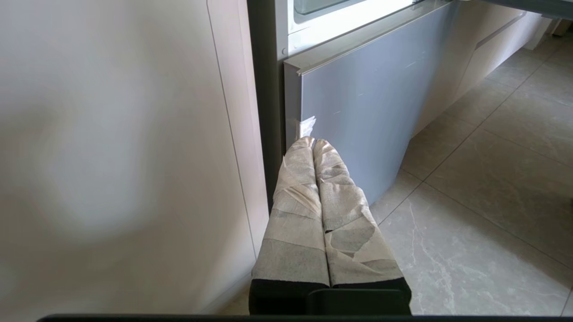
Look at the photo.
How far would I have to move to get from pixel (419,244) to pixel (500,64) in a straight line?
A) 176 centimeters
B) 95 centimeters
A
Out of pixel (168,202) and pixel (419,244), which is closer in?
A) pixel (419,244)
B) pixel (168,202)
B
Please give distance of pixel (245,22) from pixel (502,85).
A) 52 centimeters
B) 211 centimeters
C) 26 centimeters
D) 105 centimeters
B
quick check: pixel (463,182) or pixel (500,64) closer to cam?
A) pixel (463,182)
B) pixel (500,64)
A
Calculate the distance from pixel (168,202) to pixel (463,182).
A) 131 centimeters
B) 233 centimeters
A
